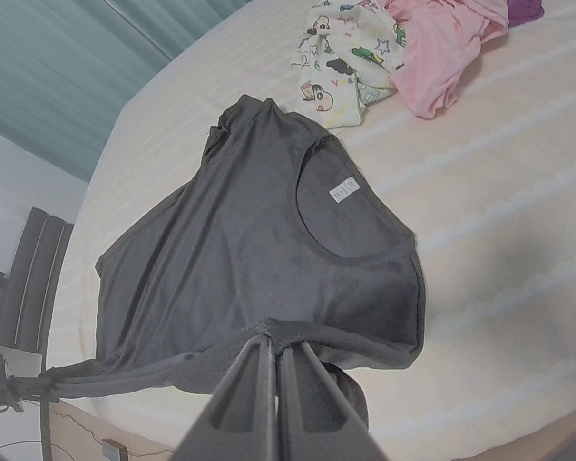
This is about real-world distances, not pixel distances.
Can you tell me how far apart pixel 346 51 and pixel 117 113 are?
2117mm

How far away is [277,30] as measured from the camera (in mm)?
541

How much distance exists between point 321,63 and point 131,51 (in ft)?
5.507

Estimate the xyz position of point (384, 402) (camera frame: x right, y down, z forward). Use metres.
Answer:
(0.085, 0.150, 0.187)

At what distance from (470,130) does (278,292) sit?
0.925 ft

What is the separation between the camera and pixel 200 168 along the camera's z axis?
0.421m

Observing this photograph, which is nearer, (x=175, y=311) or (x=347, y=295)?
(x=347, y=295)

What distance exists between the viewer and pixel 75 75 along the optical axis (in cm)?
121.1

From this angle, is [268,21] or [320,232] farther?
[268,21]

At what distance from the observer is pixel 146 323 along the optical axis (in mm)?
349

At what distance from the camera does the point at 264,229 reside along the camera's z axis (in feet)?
1.020

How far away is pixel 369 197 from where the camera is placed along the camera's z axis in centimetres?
26.2

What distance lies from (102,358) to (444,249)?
1.909 feet

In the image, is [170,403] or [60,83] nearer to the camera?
[170,403]

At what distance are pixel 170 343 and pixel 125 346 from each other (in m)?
0.125

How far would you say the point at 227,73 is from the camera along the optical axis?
0.573 m

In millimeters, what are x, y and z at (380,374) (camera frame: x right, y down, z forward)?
(82, 127, 197)

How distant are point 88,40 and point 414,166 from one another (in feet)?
6.583

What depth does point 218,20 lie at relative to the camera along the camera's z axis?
3.777ft

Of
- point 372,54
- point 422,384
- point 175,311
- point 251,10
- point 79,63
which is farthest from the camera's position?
point 79,63

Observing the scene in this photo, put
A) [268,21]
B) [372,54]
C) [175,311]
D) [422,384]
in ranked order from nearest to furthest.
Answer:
[422,384], [372,54], [175,311], [268,21]

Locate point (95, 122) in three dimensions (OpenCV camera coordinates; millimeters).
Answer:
(-1647, -904, 1629)

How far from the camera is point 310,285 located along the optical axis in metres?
0.254
